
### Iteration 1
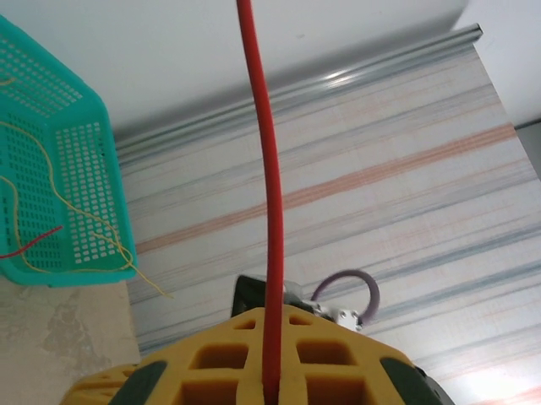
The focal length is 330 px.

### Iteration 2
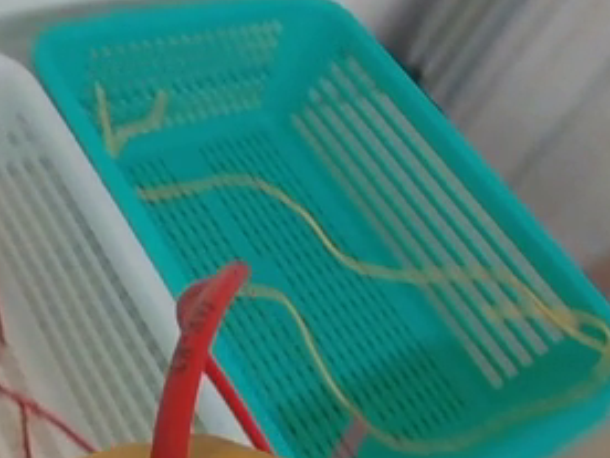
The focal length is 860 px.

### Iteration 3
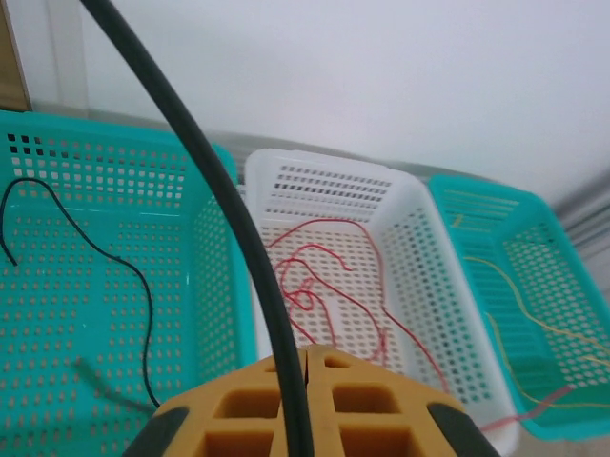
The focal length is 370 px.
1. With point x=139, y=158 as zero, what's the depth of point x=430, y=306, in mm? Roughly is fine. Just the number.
72
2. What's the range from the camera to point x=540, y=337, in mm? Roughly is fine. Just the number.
591
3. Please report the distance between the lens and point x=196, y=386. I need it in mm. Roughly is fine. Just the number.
369
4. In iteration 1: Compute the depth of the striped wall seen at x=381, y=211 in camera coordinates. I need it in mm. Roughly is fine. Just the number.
749
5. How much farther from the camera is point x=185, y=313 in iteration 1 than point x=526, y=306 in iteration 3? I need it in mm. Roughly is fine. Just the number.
130
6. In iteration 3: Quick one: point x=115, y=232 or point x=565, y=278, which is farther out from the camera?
point x=565, y=278
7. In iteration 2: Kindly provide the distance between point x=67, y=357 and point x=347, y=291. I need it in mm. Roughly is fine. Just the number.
222
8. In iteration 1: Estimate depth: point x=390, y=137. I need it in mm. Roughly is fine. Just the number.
778
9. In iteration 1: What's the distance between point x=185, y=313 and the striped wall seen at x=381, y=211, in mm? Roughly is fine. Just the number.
504
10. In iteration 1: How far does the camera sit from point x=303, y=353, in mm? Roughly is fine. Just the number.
72
